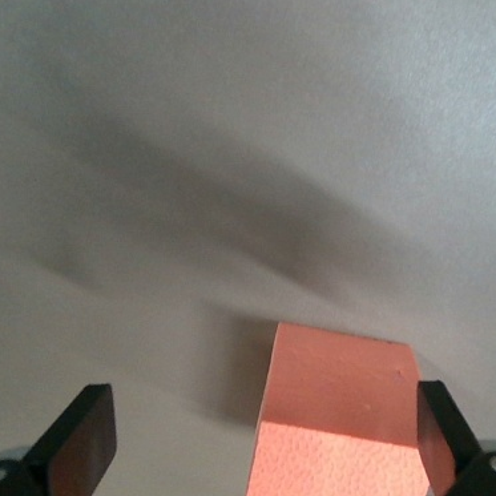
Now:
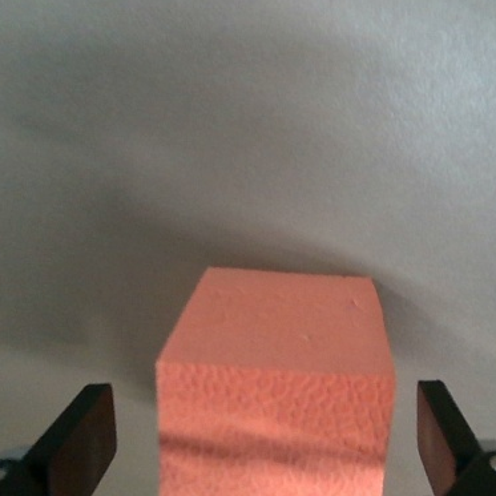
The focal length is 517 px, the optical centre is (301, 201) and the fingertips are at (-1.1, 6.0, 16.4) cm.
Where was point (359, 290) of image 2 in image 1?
[403, 360]
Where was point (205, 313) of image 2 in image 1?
[288, 374]
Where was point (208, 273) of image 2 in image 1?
[280, 328]
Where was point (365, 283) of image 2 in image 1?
[407, 353]
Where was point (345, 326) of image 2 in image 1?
[394, 397]
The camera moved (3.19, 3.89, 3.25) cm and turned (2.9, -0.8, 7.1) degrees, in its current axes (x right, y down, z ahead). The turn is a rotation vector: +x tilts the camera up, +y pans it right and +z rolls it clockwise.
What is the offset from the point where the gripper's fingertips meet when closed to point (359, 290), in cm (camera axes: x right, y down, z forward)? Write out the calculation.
Same point in image 1: (403, 360)
Lens distortion: small
With the camera's turn undone = (403, 360) rotated by (-2.9, 0.8, -7.1) degrees = (433, 375)
Disparity in y = 375 − 290 = 85 px
Pixels from centre = 375 − 201 = 174 px
Depth = (focal length × move down − pixels from centre × move ahead) ÷ disparity = (517 × 3.89 − 174 × 3.25) ÷ 85 = (2011.13 − 565.5) ÷ 85 = 1445.63 ÷ 85 = 17.0 cm
Right of the camera = (x − centre x) × depth ÷ focal length = (359 − 301) × 17.0 ÷ 517 = 1.9 cm
Down from the camera = (y − centre y) × depth ÷ focal length = (290 − 201) × 17.0 ÷ 517 = 2.9 cm
From the fingertips = (right, down, depth) − fingertips = (1.9, 2.9, 17.0) − (-1.1, 6.0, 16.4) = (3.0, -3.1, 0.6) cm
Would closing now pinch that exact spot? no
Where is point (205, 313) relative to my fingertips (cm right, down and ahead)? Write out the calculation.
Same point in image 1: (288, 374)
Lens distortion: small
With the camera's turn undone = (288, 374) rotated by (-2.9, 0.8, -7.1) degrees = (319, 403)
Disparity in x = 319 − 205 = 114 px
Pixels from centre = 319 − 301 = 18 px
Depth = (focal length × move right − pixels from centre × move ahead) ÷ disparity = (517 × 3.19 − 18 × 3.25) ÷ 114 = (1649.23 − 58.5) ÷ 114 = 1590.73 ÷ 114 = 14.0 cm
Right of the camera = (x − centre x) × depth ÷ focal length = (205 − 301) × 14.0 ÷ 517 = -2.6 cm
Down from the camera = (y − centre y) × depth ÷ focal length = (313 − 201) × 14.0 ÷ 517 = 3.0 cm
From the fingertips = (right, down, depth) − fingertips = (-2.6, 3.0, 14.0) − (-1.1, 6.0, 16.4) = (-1.5, -3.0, -2.4) cm
Would closing now pinch that exact spot? no
